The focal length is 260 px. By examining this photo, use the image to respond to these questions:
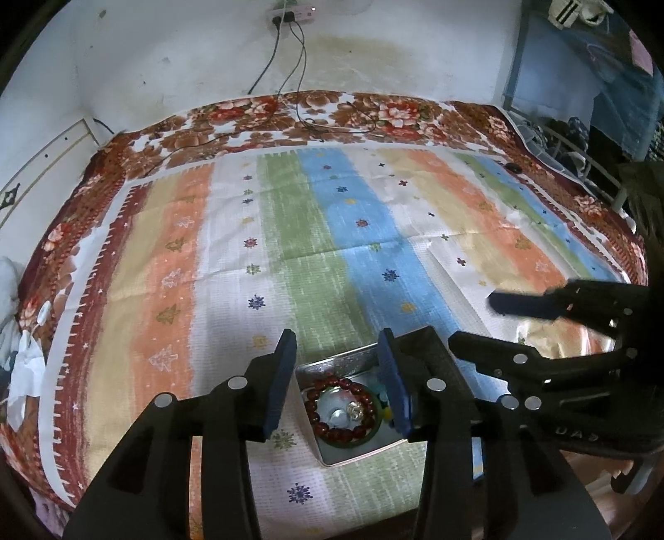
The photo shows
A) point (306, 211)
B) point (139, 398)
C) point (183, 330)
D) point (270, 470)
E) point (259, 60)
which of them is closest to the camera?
point (270, 470)

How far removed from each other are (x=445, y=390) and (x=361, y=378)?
0.203 metres

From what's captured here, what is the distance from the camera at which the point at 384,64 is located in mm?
832

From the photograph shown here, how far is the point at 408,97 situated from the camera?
3.016 feet

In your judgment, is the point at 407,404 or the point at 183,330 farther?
the point at 183,330

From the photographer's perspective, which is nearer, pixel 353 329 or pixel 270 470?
pixel 270 470

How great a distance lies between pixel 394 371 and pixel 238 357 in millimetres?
230

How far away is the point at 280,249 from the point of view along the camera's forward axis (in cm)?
39.0

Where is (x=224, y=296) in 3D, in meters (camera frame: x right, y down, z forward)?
(-0.153, 0.030, 0.325)

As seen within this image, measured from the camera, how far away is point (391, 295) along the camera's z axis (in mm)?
346

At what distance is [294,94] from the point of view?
0.843 m

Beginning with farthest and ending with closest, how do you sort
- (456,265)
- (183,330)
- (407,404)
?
(456,265), (183,330), (407,404)

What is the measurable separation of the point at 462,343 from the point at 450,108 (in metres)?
1.199

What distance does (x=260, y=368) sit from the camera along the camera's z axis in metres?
0.093

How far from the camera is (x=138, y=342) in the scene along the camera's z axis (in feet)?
0.852

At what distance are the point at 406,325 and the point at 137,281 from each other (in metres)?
0.419

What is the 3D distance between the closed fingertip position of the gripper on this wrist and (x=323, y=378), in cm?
13.9

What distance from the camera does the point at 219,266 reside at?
35.8 cm

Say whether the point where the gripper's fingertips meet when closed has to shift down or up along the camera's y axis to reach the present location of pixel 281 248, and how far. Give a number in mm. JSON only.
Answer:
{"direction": "up", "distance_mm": 75}

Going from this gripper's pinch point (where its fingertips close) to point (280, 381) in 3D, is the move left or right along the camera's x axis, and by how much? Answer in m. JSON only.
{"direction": "left", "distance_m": 0.022}

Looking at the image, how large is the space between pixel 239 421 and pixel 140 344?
304mm

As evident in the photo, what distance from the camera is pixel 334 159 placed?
0.613 meters

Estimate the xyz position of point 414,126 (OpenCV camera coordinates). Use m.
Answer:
(0.306, -0.581, 0.853)

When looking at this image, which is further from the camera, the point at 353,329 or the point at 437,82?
the point at 437,82

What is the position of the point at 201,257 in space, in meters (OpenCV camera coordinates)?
(-0.216, -0.027, 0.367)

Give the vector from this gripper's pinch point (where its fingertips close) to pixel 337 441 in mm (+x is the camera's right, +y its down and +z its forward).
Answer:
(1, 131, 85)

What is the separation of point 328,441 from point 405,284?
237mm
